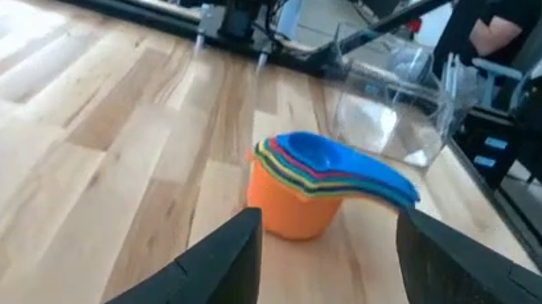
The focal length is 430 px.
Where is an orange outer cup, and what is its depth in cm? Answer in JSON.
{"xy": [298, 217], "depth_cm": 35.0}
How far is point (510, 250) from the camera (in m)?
0.471
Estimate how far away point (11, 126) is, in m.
0.373
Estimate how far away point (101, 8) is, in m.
0.689
